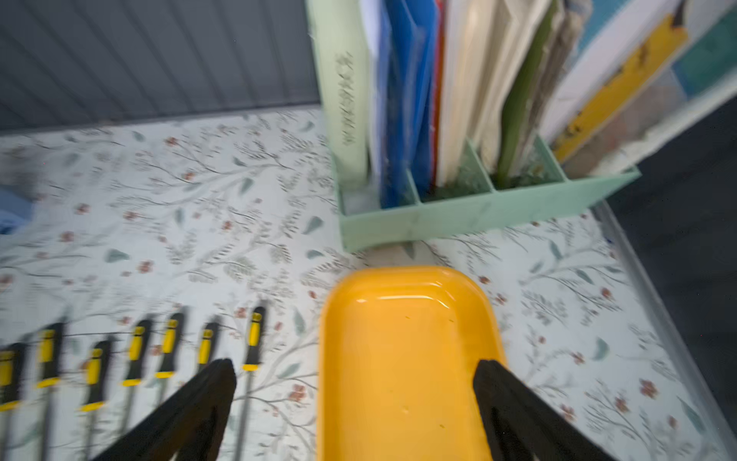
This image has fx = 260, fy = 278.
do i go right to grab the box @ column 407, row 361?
Yep
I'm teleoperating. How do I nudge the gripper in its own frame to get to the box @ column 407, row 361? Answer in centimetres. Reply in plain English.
The fingertips will meet the box @ column 407, row 361 after a gripper-frame move of 5.4 cm to the right, 16.4 cm down and 13.0 cm forward.
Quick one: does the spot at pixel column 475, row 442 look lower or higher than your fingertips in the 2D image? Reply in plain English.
In the 2D image, the spot at pixel column 475, row 442 appears lower than the fingertips.
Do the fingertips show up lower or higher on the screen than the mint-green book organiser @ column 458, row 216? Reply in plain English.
In the image, the fingertips appear lower than the mint-green book organiser @ column 458, row 216.
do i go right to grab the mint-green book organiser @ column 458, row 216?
Yep
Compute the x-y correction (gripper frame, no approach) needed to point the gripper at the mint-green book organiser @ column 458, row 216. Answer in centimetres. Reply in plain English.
To line the gripper up with the mint-green book organiser @ column 458, row 216 in its own frame, it should move 11.4 cm to the right and 3.6 cm down.
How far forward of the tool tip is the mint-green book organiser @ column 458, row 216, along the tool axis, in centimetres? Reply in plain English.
The gripper's remaining advance to be level with the mint-green book organiser @ column 458, row 216 is 21.0 cm.
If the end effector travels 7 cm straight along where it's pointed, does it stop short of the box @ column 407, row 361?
Yep
